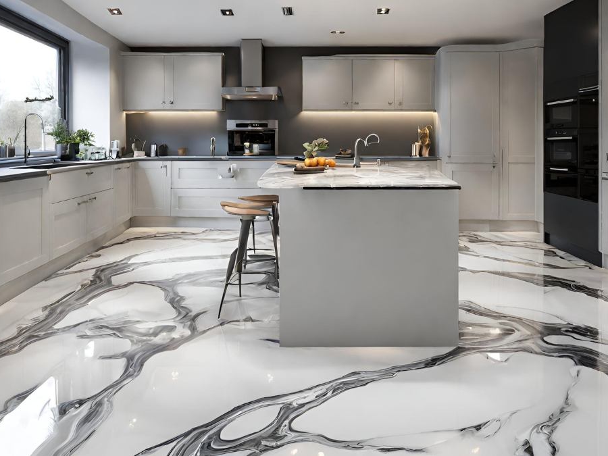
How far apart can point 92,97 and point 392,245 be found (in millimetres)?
5337

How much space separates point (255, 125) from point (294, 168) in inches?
154

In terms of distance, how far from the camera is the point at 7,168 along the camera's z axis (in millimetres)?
4315

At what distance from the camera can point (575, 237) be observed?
5.64m

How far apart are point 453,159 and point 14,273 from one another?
5.31 metres

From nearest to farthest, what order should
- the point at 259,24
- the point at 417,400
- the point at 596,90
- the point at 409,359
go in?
the point at 417,400, the point at 409,359, the point at 596,90, the point at 259,24

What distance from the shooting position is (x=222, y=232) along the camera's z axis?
7325 millimetres

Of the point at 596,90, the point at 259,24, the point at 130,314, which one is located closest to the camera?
the point at 130,314

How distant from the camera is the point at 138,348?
2.98 m

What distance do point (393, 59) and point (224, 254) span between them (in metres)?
3.63

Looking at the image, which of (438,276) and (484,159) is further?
(484,159)

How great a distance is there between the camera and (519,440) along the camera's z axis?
207cm

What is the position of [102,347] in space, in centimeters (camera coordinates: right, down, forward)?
(-104, 62, 299)

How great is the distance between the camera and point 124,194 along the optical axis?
694cm

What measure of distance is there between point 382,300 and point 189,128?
5.60 meters

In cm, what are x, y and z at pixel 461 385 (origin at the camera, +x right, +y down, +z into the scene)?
(68, 68, 256)

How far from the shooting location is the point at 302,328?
121 inches

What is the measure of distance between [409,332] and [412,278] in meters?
0.28

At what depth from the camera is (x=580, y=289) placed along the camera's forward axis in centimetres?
439

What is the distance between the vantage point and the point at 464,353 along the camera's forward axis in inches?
117

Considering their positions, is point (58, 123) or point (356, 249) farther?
point (58, 123)

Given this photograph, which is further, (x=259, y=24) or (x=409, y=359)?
(x=259, y=24)

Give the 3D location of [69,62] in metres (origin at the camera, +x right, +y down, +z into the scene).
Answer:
(-2.81, -1.98, 6.91)
